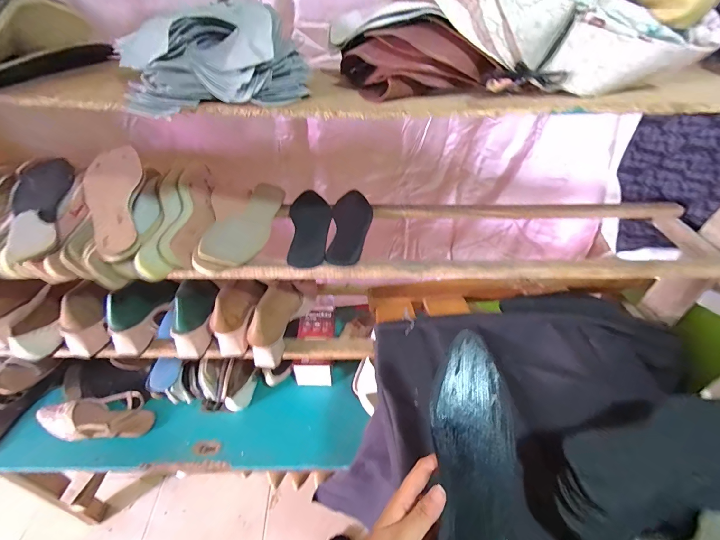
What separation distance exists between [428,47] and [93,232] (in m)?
0.502

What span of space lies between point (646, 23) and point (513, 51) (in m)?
0.138

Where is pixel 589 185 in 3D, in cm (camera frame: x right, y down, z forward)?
(64.1, -23.8, 88.5)

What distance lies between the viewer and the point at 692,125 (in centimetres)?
65.9

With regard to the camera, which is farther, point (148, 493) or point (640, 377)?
point (148, 493)

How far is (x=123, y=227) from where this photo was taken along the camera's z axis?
0.451 meters

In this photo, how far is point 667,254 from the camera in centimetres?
68.7

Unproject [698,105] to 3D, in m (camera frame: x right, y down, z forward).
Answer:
(0.356, -0.173, 0.333)

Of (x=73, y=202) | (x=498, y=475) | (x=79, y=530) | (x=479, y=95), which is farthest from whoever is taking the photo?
(x=79, y=530)

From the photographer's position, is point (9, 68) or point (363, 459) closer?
point (9, 68)

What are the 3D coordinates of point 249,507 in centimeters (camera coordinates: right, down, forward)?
(-39.2, 84.3, 112.9)

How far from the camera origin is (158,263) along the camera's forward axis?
460mm

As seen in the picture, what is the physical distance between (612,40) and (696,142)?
569 millimetres

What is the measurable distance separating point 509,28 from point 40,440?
1160 millimetres

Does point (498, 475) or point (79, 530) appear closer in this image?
point (498, 475)

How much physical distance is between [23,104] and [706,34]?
775 mm

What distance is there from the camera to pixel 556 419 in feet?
1.630

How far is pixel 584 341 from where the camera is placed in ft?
1.967

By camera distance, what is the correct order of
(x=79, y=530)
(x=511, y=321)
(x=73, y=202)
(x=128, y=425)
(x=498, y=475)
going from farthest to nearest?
(x=79, y=530) > (x=128, y=425) > (x=511, y=321) > (x=73, y=202) > (x=498, y=475)

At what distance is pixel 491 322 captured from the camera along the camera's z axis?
0.640 meters

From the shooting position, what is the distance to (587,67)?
0.329 m

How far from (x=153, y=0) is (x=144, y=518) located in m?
1.550

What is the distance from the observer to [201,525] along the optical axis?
111.0cm
